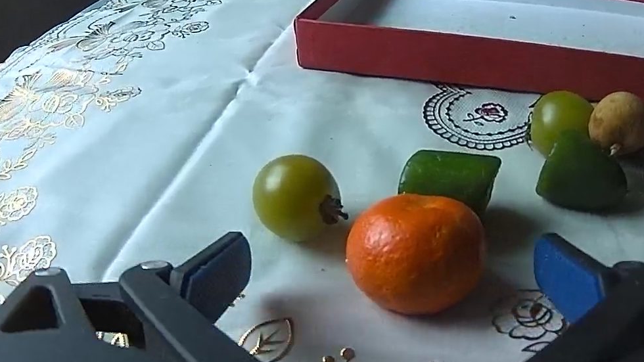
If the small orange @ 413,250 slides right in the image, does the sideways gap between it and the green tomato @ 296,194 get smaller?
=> no
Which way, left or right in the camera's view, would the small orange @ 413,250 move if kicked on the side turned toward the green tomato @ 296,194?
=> right
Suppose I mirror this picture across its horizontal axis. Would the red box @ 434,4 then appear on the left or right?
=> right
